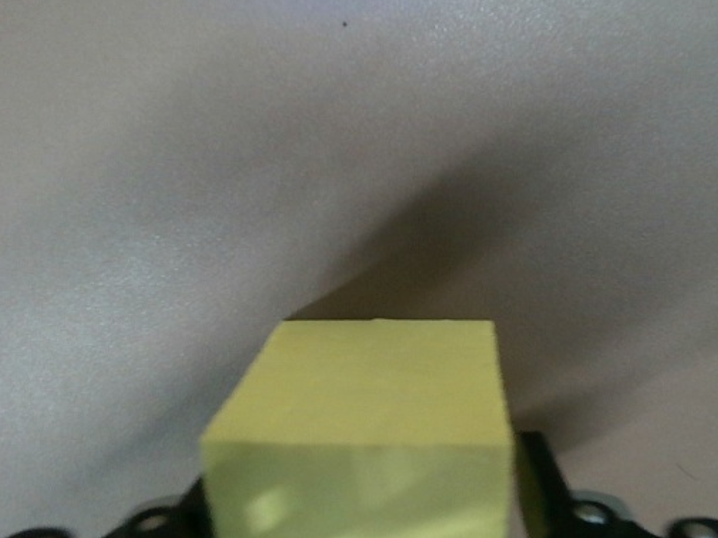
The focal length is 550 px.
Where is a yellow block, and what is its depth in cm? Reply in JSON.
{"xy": [359, 457], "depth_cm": 10.9}
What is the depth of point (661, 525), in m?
0.18
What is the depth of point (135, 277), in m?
0.16
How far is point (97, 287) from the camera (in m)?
0.16
